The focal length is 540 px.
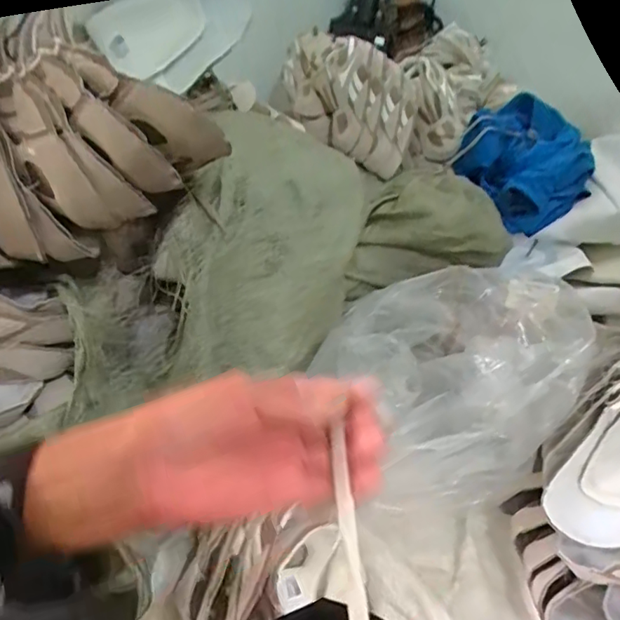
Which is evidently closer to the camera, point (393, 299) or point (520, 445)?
point (520, 445)

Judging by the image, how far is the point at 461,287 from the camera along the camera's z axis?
0.860 metres

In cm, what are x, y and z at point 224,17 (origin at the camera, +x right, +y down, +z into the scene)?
(-10.4, -35.8, 66.2)

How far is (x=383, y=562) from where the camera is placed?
2.180 feet

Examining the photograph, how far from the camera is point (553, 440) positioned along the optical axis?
68.0 centimetres

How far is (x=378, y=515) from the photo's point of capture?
0.735m

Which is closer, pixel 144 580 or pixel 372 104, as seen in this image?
pixel 144 580

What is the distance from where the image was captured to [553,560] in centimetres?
65.1

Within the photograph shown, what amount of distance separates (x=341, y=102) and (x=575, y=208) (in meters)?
0.580

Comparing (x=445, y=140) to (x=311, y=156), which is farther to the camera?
(x=445, y=140)

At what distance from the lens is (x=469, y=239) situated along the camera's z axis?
104.0cm

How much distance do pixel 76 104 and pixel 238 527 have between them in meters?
0.467

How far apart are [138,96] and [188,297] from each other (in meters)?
0.194

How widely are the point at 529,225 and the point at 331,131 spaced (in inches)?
18.96

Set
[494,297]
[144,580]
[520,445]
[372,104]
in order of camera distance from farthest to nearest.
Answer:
[372,104] > [494,297] > [520,445] > [144,580]

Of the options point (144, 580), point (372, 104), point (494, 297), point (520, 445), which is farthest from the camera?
point (372, 104)

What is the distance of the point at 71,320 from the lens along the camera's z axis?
518mm

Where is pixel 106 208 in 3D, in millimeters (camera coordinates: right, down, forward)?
(-188, -94, 500)

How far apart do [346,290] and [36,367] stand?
0.602 meters

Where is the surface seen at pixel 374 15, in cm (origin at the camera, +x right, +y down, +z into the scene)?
(17.2, -78.8, 144.7)

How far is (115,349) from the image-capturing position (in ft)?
1.887

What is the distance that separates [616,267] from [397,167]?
50.5cm

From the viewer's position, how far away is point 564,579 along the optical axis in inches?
25.01
